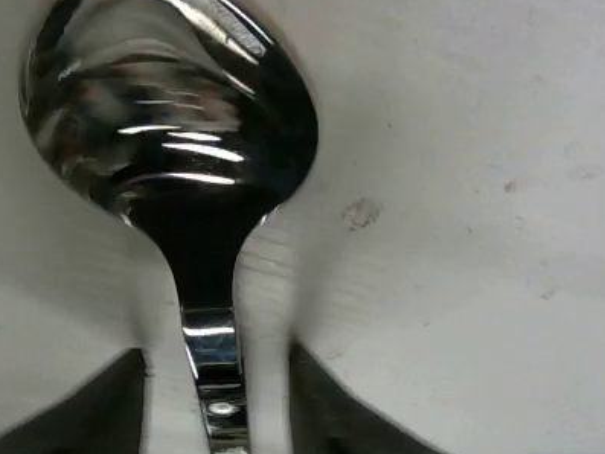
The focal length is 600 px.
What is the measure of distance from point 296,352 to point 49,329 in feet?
0.20

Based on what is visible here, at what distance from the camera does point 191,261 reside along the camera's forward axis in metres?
0.11

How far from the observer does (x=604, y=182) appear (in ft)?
0.37

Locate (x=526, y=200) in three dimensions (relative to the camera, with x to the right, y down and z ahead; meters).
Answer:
(0.041, -0.005, 0.115)

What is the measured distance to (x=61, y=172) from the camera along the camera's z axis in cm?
9.4

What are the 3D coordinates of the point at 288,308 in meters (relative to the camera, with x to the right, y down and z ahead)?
(-0.003, 0.019, 0.137)

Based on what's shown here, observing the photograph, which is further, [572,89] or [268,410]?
[268,410]

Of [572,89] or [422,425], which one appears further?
[422,425]

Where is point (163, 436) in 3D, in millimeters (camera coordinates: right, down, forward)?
(-43, 66, 181)

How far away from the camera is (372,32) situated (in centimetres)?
9.1

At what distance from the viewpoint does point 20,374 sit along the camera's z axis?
0.507ft

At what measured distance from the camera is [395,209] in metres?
0.12

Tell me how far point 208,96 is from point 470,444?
146mm

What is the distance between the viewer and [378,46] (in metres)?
0.09

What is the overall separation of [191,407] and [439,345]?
0.235ft

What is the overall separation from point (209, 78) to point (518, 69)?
4.7 cm

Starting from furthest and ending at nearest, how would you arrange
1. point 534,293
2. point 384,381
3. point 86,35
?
point 384,381, point 534,293, point 86,35

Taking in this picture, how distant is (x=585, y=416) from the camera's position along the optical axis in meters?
0.17

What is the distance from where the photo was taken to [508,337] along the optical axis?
147 millimetres

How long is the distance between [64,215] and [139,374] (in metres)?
0.04

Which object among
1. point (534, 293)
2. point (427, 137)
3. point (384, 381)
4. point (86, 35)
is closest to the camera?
point (86, 35)

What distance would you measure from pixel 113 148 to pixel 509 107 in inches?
2.46

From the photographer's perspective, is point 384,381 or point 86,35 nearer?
point 86,35
